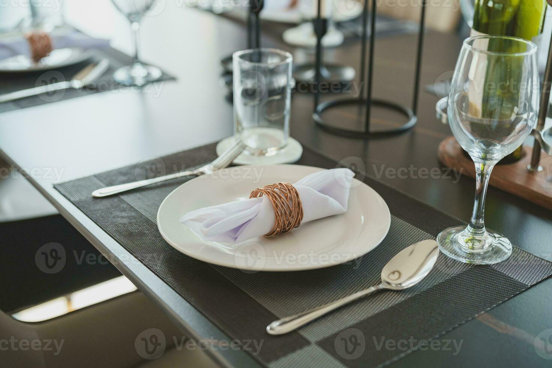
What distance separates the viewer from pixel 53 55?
1.23m

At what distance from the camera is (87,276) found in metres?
0.76

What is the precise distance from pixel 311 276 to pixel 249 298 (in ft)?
0.23

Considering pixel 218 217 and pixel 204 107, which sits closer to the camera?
pixel 218 217

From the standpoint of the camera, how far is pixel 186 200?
0.65 metres

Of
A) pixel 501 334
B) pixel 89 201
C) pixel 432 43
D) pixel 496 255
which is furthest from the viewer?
pixel 432 43

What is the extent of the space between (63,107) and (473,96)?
770 millimetres

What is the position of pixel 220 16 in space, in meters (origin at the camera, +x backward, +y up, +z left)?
(-1.68, 0.51, 0.17)

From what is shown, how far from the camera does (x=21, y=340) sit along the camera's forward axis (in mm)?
705

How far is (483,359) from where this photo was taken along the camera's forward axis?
18.5 inches

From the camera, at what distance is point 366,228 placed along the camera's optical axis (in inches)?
23.2

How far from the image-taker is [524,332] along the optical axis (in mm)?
501

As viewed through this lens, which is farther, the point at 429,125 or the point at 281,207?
the point at 429,125

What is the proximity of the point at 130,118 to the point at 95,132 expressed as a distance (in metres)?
0.08

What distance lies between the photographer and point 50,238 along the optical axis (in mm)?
864

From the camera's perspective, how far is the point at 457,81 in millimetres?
547

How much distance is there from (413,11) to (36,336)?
7.37 feet

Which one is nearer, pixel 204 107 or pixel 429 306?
pixel 429 306

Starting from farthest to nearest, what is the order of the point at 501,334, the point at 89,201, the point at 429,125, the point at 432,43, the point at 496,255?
the point at 432,43, the point at 429,125, the point at 89,201, the point at 496,255, the point at 501,334

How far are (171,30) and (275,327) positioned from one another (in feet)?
4.11

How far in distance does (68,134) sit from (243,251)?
52 centimetres

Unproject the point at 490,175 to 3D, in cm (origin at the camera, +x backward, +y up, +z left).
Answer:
(-76, 1, -29)

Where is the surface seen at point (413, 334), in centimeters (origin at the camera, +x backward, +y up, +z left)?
(-49, -13, -12)
